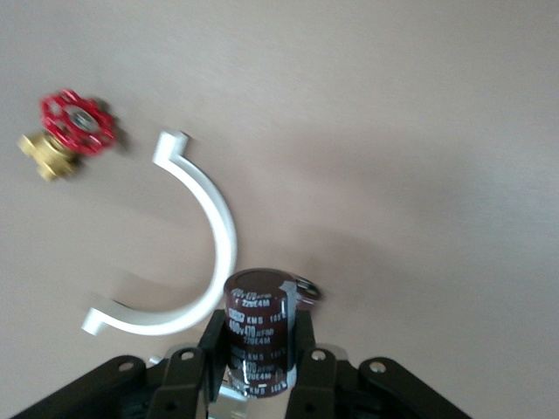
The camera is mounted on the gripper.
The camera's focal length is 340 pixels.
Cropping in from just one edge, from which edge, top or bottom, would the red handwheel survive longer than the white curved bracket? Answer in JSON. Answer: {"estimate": "bottom"}
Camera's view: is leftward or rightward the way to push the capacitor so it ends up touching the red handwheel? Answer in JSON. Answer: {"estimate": "leftward"}
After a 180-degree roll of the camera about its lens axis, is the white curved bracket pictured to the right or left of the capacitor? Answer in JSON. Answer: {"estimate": "right"}
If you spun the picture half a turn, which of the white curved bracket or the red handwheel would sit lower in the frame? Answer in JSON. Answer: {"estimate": "the red handwheel"}
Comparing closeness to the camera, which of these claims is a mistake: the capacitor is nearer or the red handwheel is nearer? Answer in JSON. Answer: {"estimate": "the red handwheel is nearer"}
